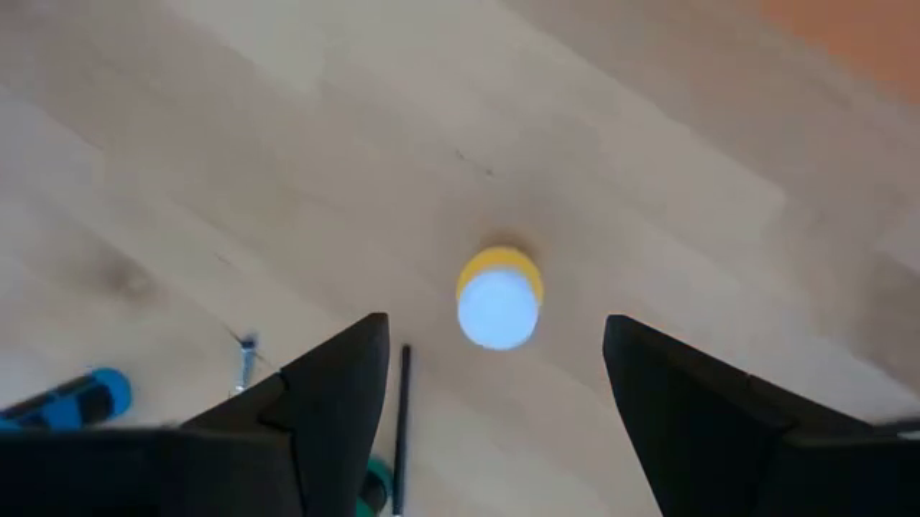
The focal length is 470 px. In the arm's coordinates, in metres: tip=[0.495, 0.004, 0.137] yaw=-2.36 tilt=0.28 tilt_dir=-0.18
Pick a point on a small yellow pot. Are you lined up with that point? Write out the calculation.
Small yellow pot: at (500, 299)
Spot straight below the gripper: (512, 292)
Offset right in the image ≈ -0.004 m
Offset up in the image ≈ -0.002 m
Image right, in the arm's axes = (cos(yaw), sin(yaw)) = (cos(-2.36), sin(-2.36)) = (-0.710, -0.704)
Image up, in the arm's axes = (-sin(yaw), cos(yaw)) = (0.704, -0.710)
Move = offset right * image right + offset up * image up = -0.004 * (-0.710, -0.704) + (-0.002) * (0.704, -0.710) = (0.001, 0.004) m
Goal = tip + move = (0.495, 0.004) + (0.001, 0.004) = (0.496, 0.008) m
Length of the move = sqrt(0.001^2 + 0.004^2) = 0.004 m
Lined up (within 0.02 m)? 0.004 < 0.02, so yes
